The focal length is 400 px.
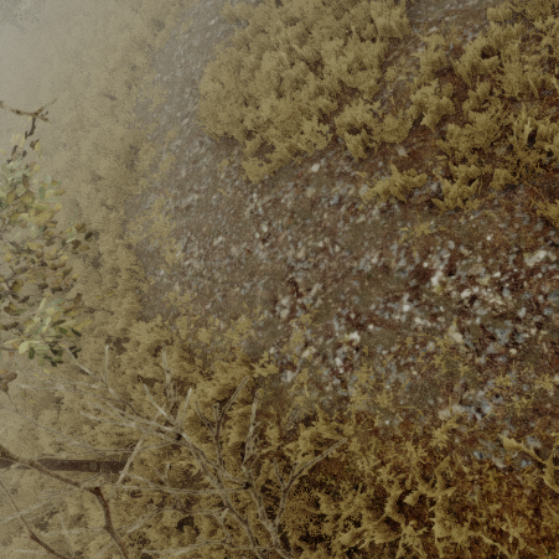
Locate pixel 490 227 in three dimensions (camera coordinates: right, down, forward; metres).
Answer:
(2.46, -0.61, 4.54)

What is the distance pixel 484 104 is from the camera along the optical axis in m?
5.15

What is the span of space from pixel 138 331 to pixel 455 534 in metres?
5.32

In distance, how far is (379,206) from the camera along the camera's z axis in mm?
5529

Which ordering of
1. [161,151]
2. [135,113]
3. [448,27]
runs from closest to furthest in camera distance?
1. [448,27]
2. [161,151]
3. [135,113]

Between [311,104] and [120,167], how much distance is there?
503 cm

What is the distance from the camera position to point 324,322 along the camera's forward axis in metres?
5.38

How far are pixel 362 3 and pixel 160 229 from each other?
19.0 ft

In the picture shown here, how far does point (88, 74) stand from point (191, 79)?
661cm

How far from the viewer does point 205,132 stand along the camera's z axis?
8.26 m

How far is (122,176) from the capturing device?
958cm

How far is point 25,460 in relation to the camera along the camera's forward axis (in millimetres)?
2134

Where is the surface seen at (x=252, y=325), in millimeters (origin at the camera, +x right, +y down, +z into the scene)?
(-408, 697, 6096)

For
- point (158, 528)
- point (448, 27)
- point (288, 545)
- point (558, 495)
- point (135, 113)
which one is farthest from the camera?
point (135, 113)

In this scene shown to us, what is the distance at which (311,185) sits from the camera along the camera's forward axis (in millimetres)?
6437

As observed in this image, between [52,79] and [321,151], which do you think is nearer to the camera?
[321,151]

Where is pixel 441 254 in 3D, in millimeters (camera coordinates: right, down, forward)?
(1982, -305, 4760)

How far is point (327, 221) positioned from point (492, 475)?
3776 mm

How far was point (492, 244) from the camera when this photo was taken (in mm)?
4457

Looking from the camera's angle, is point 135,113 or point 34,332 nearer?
point 34,332

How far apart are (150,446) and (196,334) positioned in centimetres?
376

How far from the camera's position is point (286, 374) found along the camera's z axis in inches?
214

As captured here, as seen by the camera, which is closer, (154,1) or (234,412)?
(234,412)
